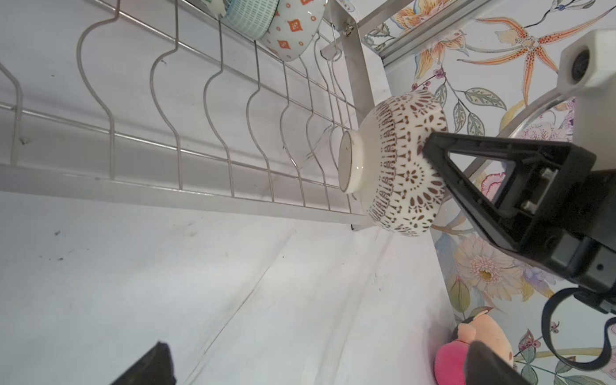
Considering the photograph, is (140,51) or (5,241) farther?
(140,51)

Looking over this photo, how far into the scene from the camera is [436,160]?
0.630ft

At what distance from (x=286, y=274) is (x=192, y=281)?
3.77 inches

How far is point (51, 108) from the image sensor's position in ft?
0.611

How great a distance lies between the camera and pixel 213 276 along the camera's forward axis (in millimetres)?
236

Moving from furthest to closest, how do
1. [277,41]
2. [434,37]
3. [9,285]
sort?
[434,37] → [277,41] → [9,285]

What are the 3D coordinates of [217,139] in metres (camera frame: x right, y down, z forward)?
(-0.080, -0.045, 0.271)

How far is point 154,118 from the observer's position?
9.13 inches

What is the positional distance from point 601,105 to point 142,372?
0.258 metres

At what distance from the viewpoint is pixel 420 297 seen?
50.1 centimetres

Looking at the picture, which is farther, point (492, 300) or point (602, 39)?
point (492, 300)

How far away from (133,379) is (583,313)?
727mm

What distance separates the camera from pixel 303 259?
1.035ft

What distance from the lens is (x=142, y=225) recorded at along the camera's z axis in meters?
0.208

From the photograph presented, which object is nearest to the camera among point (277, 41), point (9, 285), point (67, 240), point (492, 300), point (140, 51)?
point (9, 285)

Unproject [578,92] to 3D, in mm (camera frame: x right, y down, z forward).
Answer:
(177, -61, 185)

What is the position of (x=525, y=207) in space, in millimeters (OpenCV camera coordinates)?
(130, 8, 172)

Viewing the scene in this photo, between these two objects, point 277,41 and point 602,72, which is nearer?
point 602,72

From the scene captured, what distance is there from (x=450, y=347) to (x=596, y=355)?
30.6cm

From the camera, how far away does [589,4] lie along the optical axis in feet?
1.697

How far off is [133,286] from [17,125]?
0.105 meters

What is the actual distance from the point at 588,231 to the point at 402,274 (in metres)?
0.354

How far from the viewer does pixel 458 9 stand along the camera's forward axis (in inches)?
24.82
